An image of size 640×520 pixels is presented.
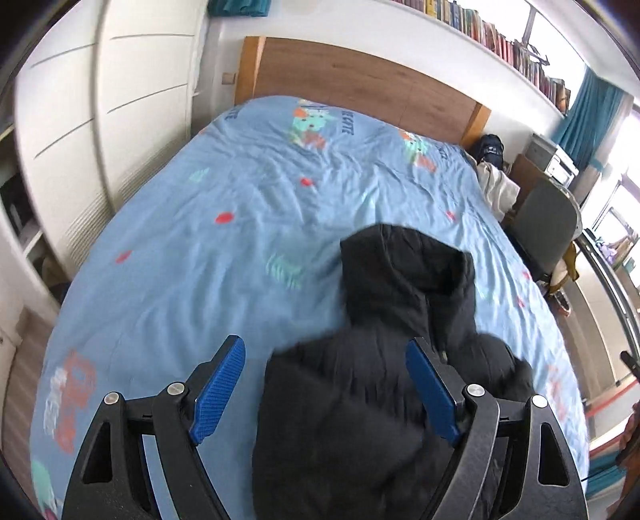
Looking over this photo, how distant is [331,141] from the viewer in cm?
96.7

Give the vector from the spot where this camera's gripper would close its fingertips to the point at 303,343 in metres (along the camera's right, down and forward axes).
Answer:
(-0.028, 0.063, 0.200)

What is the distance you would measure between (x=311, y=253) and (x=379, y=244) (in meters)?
0.156

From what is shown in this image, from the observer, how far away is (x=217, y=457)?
0.237 meters

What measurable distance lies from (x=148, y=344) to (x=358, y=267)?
38.4cm

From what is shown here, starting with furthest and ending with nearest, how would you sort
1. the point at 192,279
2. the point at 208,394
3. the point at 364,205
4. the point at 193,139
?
the point at 193,139 → the point at 364,205 → the point at 192,279 → the point at 208,394

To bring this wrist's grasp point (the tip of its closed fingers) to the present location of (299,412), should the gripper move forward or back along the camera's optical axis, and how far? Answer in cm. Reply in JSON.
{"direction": "forward", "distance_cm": 11.8}

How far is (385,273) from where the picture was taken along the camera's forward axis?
0.409 metres

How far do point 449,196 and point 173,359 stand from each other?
3.598 ft

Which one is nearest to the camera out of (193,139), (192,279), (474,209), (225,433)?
(225,433)

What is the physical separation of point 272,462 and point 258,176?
0.712m

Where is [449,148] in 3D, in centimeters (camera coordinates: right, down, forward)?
(76.4, -75.9, 122.9)

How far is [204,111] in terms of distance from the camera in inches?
48.69

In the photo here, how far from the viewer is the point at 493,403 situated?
6.0 centimetres

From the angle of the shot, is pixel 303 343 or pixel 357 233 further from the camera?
pixel 357 233

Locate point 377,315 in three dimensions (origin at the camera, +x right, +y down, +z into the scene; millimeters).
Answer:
(87, 70, 393)

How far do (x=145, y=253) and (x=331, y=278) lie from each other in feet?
1.313

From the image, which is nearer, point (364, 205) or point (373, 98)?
point (364, 205)

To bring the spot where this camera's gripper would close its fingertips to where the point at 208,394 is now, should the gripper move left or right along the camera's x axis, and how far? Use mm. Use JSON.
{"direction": "left", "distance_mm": 40}

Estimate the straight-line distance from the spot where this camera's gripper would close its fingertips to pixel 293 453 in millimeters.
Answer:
187

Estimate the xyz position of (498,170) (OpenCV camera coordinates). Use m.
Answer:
(1.102, -0.647, 1.175)

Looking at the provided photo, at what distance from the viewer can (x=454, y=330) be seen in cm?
39.7

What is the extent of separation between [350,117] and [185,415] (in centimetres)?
135.3

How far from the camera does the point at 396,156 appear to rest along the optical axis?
100.9 centimetres

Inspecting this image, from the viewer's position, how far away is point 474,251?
70.6cm

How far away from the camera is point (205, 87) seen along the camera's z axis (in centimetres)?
111.2

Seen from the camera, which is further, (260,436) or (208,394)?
(260,436)
